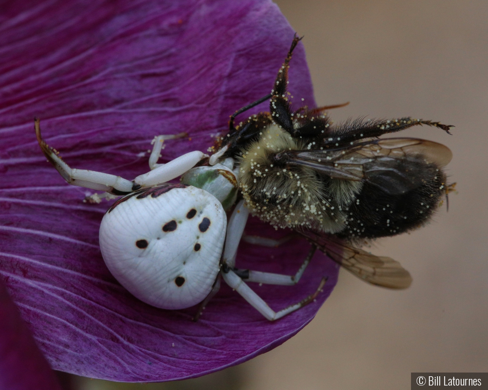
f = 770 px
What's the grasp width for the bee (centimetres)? 0.8cm
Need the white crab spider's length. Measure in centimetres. 1.9cm
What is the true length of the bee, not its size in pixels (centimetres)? 1.3cm
